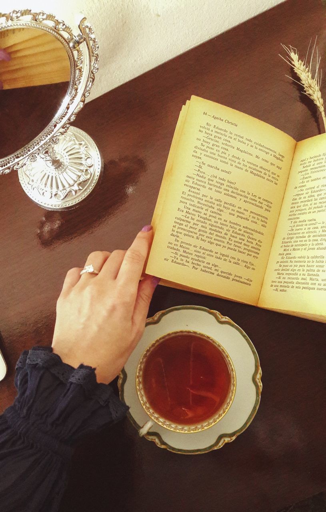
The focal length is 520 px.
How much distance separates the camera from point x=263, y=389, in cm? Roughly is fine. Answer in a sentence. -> The estimated depth of point x=263, y=389 from the camera is 51 cm.
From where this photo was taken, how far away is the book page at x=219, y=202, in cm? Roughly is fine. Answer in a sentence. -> Relative to the camera, the book page at x=219, y=202 sits at a depth of 50 cm.
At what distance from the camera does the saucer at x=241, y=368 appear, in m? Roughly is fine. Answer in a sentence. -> From the viewpoint of this photo, the saucer at x=241, y=368 is 0.50 m away.
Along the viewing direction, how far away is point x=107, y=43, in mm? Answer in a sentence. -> In camera coordinates, point x=107, y=43 has a depth of 520 mm.
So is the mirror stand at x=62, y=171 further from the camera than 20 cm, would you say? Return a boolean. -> true
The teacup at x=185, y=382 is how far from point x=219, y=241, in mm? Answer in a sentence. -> As the crow flies, point x=219, y=241 to the teacup at x=185, y=382 is 138 mm.
